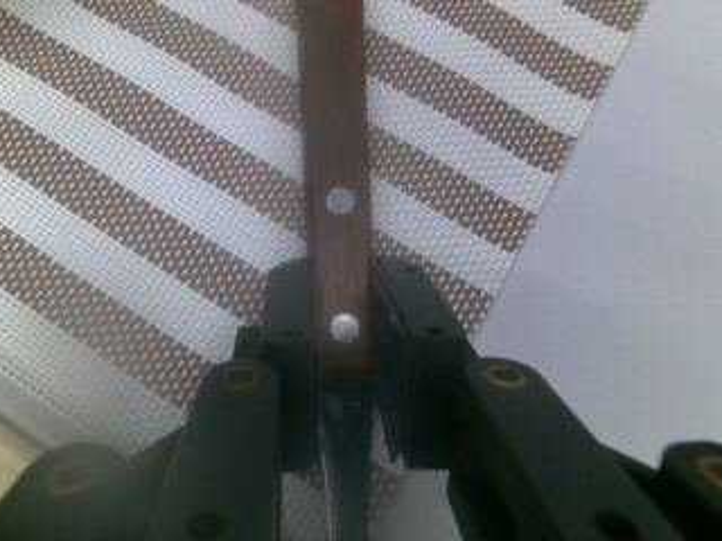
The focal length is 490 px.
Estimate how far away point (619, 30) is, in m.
0.121
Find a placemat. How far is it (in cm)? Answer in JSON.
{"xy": [59, 136], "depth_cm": 11.4}
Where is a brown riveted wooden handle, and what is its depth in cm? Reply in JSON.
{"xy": [328, 66], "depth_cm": 9.0}
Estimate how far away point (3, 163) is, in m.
0.112
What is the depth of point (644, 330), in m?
0.106
